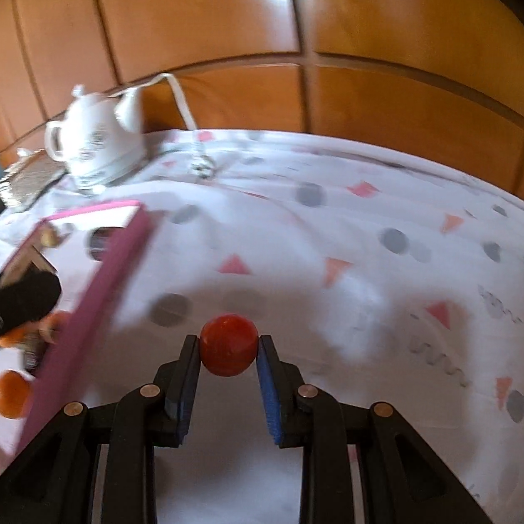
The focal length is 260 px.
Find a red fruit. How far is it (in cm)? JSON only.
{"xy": [229, 344], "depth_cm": 11.1}
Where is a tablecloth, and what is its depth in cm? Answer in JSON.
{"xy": [358, 241], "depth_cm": 21.4}
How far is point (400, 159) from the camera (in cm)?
28.1
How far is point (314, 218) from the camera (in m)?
0.239
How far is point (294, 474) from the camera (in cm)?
10.4
